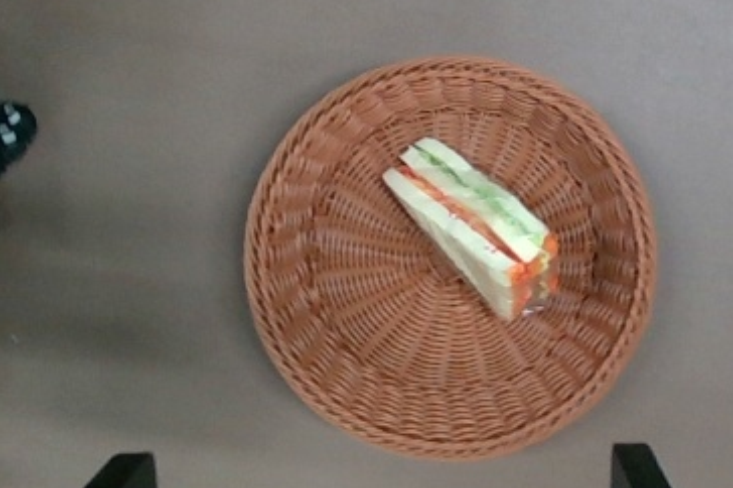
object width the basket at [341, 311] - 11.5in
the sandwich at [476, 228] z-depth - 19.9in
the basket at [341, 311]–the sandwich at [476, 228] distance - 6.1in
